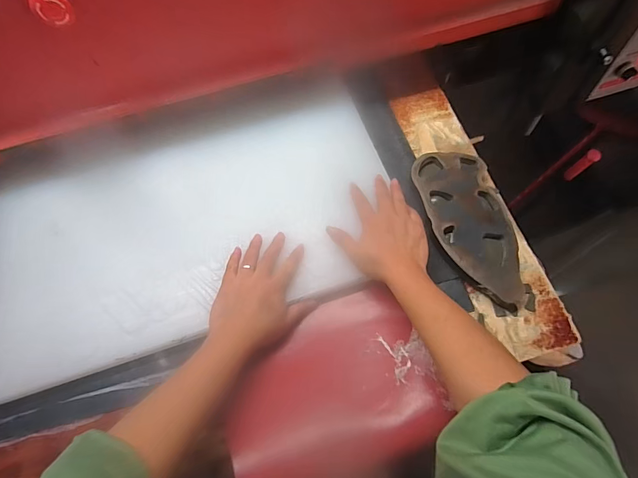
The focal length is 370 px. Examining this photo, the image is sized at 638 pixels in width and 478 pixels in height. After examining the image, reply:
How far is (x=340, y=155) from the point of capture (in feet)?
1.840

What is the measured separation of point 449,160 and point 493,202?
0.093 m

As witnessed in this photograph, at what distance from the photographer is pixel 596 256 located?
1.269m

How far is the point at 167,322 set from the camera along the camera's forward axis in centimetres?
48.8

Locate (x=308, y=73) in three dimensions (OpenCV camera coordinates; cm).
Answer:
(-1.6, -25.2, 55.8)

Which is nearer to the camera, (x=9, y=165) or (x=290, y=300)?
(x=290, y=300)

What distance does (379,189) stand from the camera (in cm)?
51.8

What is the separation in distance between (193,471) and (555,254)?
131.9 centimetres

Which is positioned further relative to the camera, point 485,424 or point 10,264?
point 10,264

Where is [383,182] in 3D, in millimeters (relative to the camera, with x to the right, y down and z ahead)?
(94, -81, 521)

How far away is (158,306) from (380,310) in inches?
11.68

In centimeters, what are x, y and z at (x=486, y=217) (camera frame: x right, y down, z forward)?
(24.3, -3.0, 52.0)

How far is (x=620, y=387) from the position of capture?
1.099m

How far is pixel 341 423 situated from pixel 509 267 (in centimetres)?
30.4

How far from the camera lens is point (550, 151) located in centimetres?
152.1

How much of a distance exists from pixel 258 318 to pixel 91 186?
1.156ft

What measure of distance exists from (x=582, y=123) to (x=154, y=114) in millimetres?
1705

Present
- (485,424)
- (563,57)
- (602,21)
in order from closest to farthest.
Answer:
1. (485,424)
2. (602,21)
3. (563,57)

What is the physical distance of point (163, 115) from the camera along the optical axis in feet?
1.879

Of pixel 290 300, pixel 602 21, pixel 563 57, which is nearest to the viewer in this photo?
pixel 290 300

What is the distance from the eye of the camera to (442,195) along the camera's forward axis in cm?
54.2

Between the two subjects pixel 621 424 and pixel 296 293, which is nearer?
pixel 296 293

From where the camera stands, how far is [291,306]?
48.0 cm
